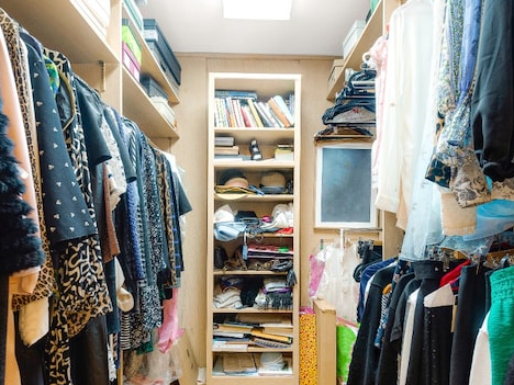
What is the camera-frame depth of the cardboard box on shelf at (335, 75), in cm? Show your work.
Edge pixels: (340, 58), (330, 87)
True size across the view ≈ 19.8 cm
Size in the image = √((340 − 330)² + (87 − 58)²) = 31 px
Focal length ≈ 350 px
Depth = focal length × true size ÷ size in the image = 350 × 19.8 ÷ 31 = 223.5 cm
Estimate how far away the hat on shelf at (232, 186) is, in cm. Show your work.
Edge pixels: (215, 193), (255, 193)
True size across the view ≈ 25.5 cm
Size in the image = 255 − 215 = 40 px
Depth = focal length × true size ÷ size in the image = 350 × 25.5 ÷ 40 = 223.1 cm
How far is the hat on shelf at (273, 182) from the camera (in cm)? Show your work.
Edge pixels: (260, 182), (286, 182)
True size across the view ≈ 17.7 cm
Size in the image = 286 − 260 = 26 px
Depth = focal length × true size ÷ size in the image = 350 × 17.7 ÷ 26 = 238.3 cm
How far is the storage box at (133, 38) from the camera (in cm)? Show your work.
Edge pixels: (122, 21), (141, 62)
True size across the view ≈ 19.8 cm
Size in the image = √((141 − 122)² + (62 − 21)²) = 45 px
Depth = focal length × true size ÷ size in the image = 350 × 19.8 ÷ 45 = 154.0 cm
